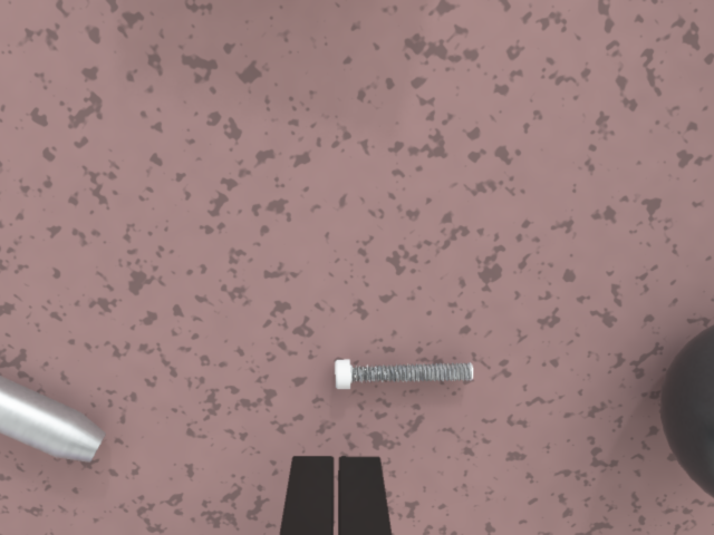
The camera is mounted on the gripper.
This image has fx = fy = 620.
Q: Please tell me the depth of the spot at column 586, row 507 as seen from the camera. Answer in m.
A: The depth is 0.152 m.
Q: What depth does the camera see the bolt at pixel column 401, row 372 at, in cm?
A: Approximately 13.2 cm.
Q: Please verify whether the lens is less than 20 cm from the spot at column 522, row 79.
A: yes
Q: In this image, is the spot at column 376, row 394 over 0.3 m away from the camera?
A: no
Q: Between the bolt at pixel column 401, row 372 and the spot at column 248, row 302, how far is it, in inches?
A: They're about 1.4 in apart.
